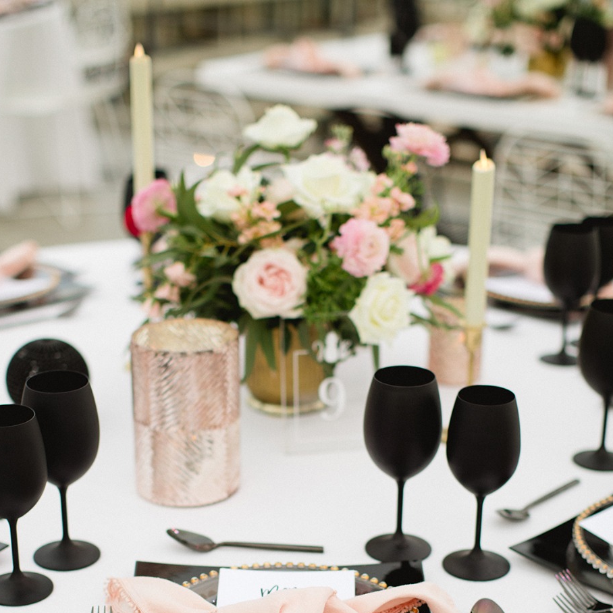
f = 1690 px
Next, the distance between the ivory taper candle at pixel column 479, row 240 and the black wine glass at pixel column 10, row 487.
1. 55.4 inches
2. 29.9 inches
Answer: 2. 29.9 inches
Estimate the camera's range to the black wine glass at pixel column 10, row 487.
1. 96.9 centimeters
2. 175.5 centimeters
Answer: 2. 175.5 centimeters
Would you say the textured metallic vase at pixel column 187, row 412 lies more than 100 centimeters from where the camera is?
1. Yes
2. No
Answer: 1. Yes
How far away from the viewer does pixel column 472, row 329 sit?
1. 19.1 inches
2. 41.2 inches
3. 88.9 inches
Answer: 3. 88.9 inches
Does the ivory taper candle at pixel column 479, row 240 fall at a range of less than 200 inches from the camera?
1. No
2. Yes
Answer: 2. Yes
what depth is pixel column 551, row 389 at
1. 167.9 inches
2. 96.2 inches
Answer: 2. 96.2 inches
